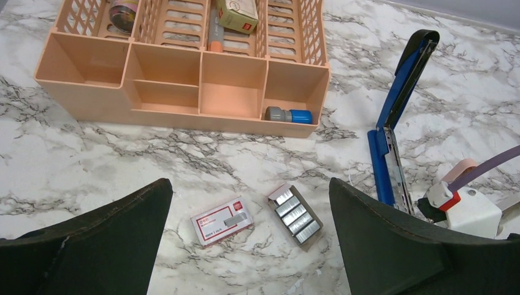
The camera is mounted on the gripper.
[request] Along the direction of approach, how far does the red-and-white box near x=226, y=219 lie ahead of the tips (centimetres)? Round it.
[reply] 6 centimetres ahead.
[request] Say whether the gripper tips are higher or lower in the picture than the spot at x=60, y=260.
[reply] In the picture, the gripper tips appear higher than the spot at x=60, y=260.
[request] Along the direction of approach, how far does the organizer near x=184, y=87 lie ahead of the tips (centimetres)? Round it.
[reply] 19 centimetres ahead.
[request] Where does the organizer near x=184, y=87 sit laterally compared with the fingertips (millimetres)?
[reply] 88 millimetres to the left, approximately.
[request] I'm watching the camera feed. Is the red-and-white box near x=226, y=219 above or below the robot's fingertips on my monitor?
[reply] In the 2D image, the red-and-white box near x=226, y=219 is below the robot's fingertips.
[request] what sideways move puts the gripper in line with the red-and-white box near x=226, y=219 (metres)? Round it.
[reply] Something like 0.04 metres to the left.
